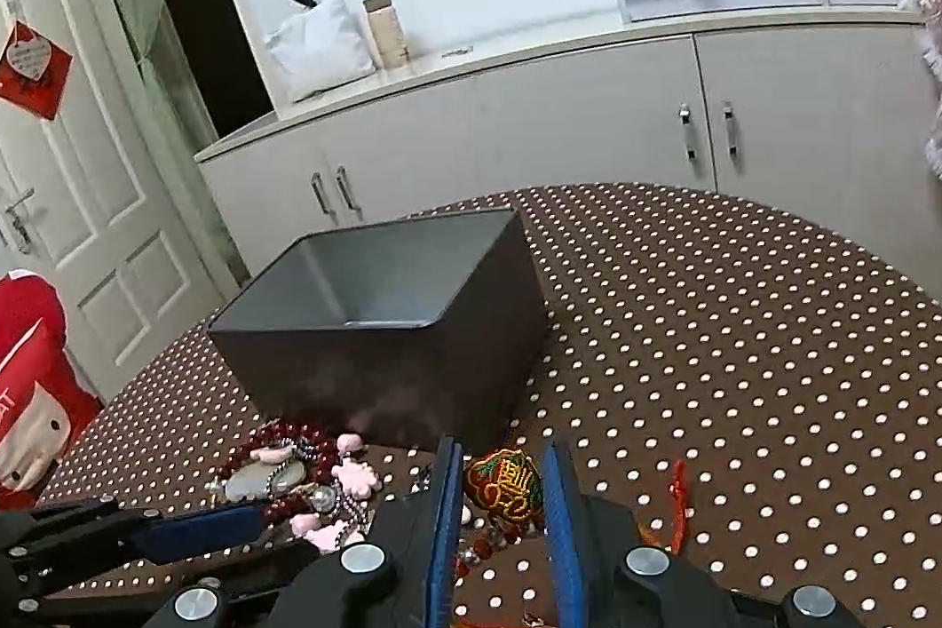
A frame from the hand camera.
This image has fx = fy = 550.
**Teleop here, how wide is the grey box so I can set the jaws? [inches]**
6.3 in

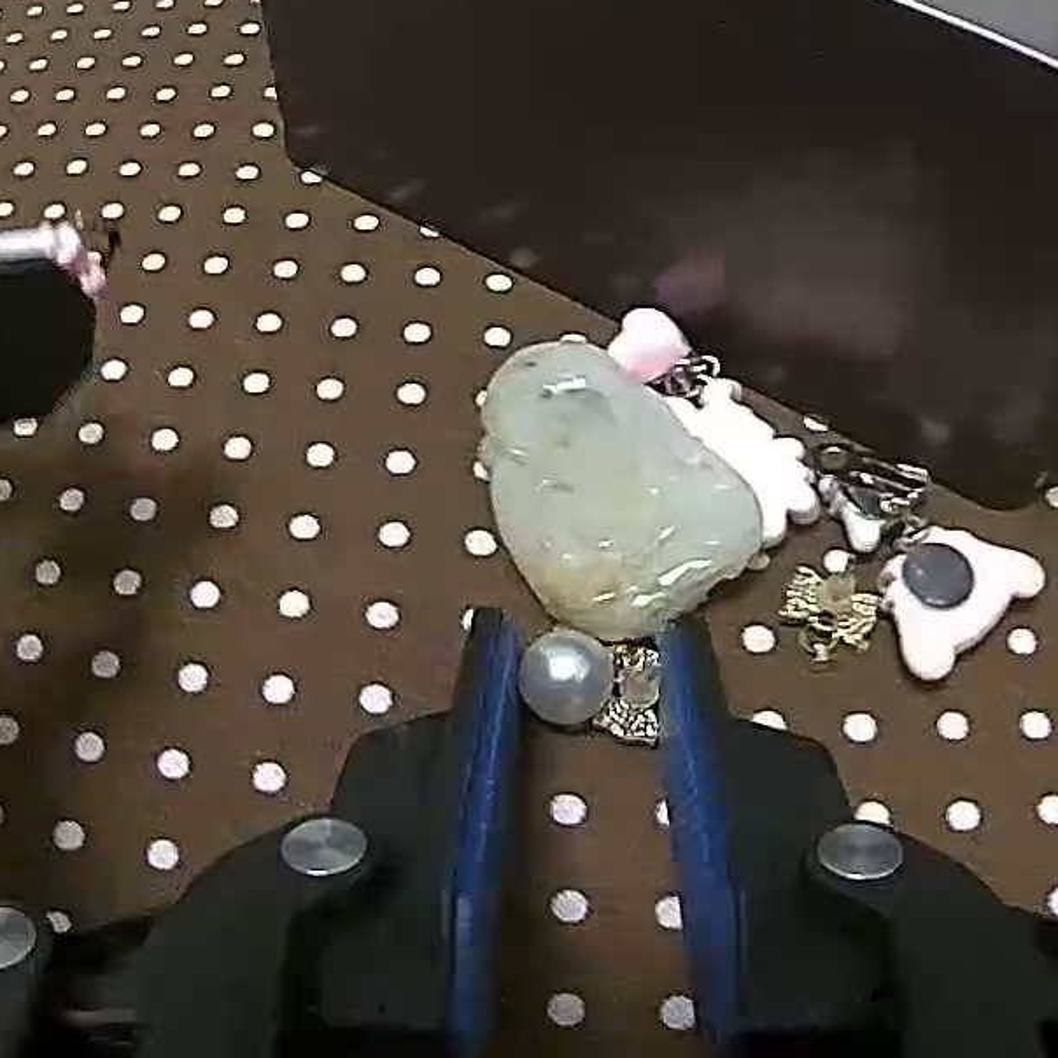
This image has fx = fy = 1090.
**Teleop here, how wide is the greyish stone at (619, 512) so I can set the jaws? [inches]**
1.1 in

